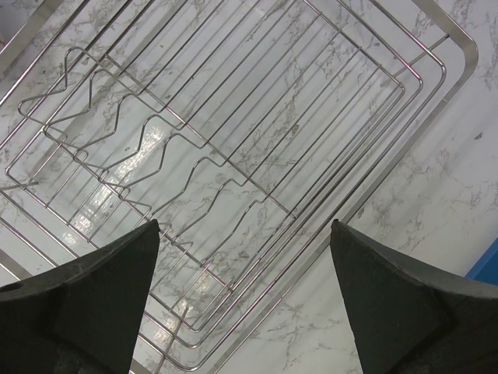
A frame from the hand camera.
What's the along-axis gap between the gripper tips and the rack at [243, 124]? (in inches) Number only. 8.3
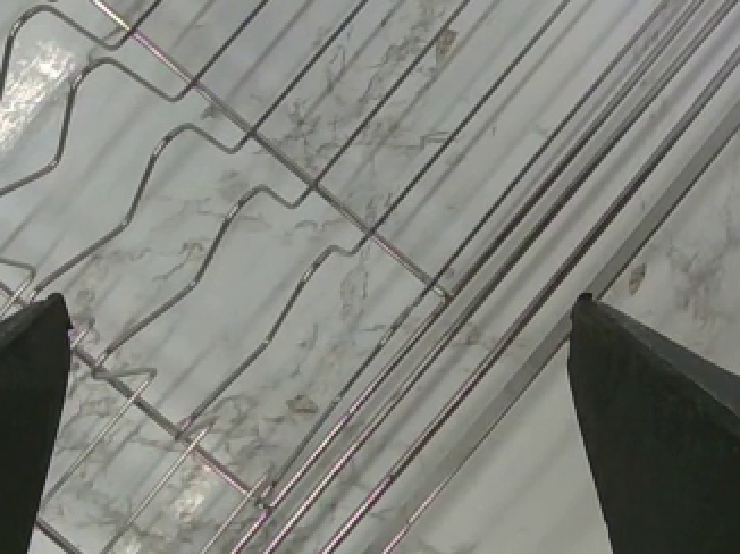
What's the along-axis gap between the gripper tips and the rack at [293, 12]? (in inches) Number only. 8.6
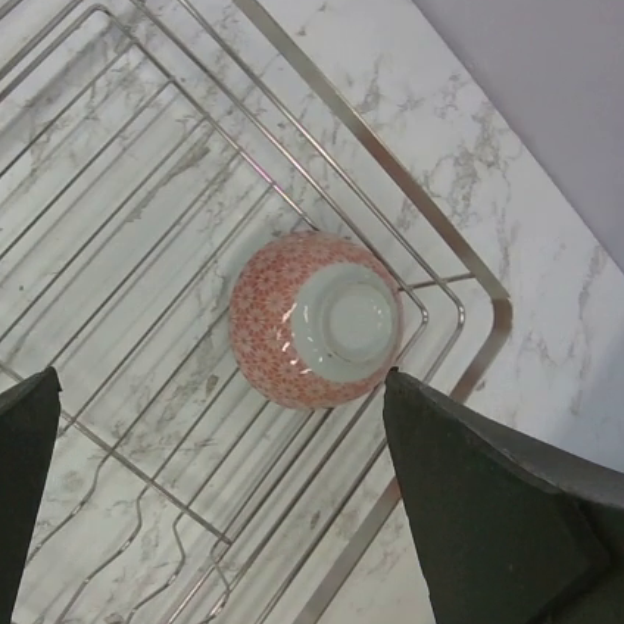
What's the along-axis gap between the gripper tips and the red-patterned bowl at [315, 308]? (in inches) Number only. 5.0
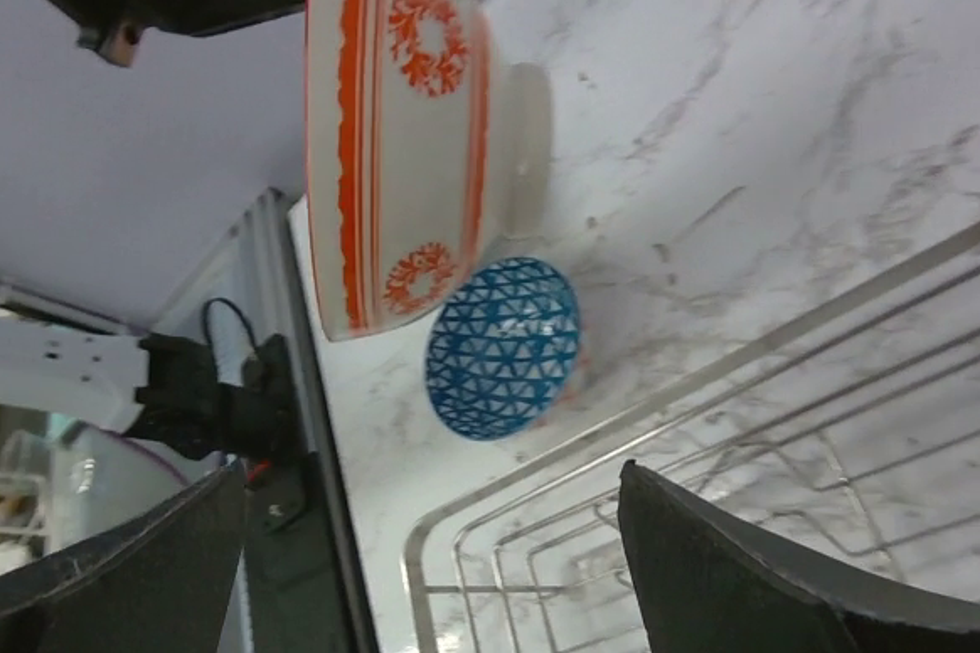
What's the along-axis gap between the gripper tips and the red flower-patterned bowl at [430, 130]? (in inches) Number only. 2.2
